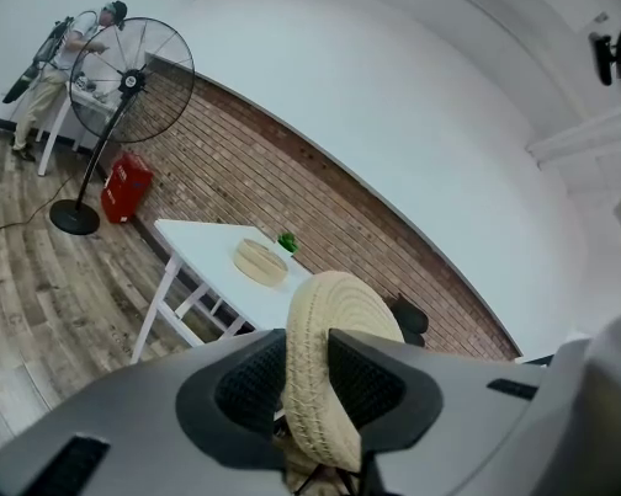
Q: Please tell me the depth of point (465, 305) as seen from the camera.
A: 124 centimetres
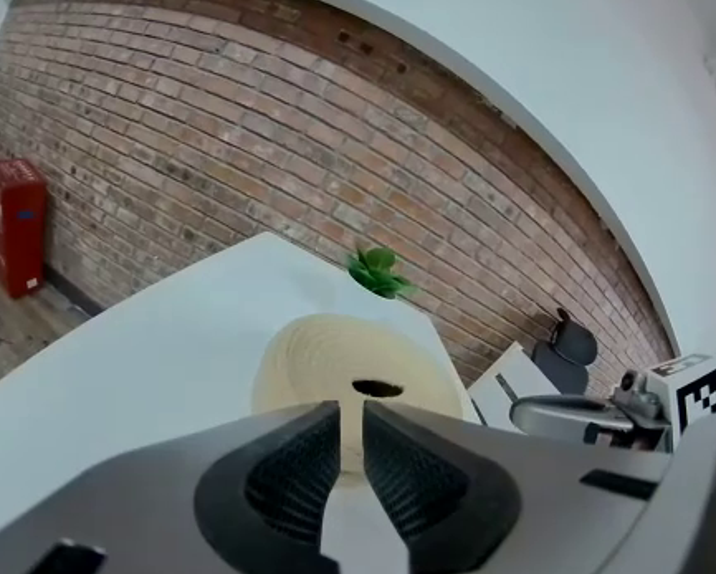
Q: Please tell me the depth of point (202, 300) as seen from the camera.
A: 33 centimetres
